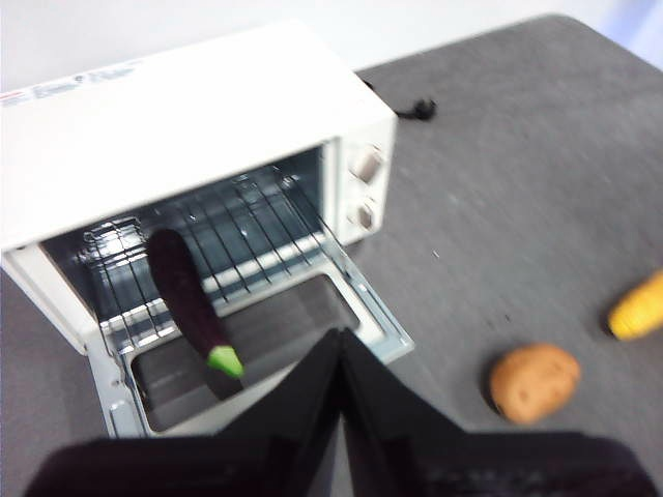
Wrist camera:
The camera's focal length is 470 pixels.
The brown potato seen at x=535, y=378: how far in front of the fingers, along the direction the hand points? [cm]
26.5 cm
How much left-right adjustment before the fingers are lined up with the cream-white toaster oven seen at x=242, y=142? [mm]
left: 88 mm
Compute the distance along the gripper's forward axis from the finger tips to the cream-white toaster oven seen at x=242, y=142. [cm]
32.2 cm
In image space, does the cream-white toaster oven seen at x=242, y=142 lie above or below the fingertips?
above
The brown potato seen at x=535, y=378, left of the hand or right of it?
right
